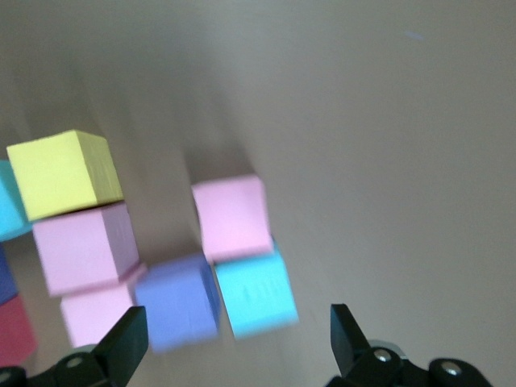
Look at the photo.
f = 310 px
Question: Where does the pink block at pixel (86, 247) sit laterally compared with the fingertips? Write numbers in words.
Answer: fourteen centimetres to the left

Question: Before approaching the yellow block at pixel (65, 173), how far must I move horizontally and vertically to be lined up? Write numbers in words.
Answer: sixteen centimetres to the left, then seven centimetres up

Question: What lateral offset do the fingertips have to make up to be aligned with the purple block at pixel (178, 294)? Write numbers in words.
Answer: six centimetres to the left

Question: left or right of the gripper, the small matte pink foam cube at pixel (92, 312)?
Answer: left

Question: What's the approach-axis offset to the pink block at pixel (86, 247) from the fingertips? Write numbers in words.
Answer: eleven centimetres

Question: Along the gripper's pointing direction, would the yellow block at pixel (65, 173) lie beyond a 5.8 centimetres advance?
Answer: yes

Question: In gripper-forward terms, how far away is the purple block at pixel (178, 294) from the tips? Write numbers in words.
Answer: eleven centimetres

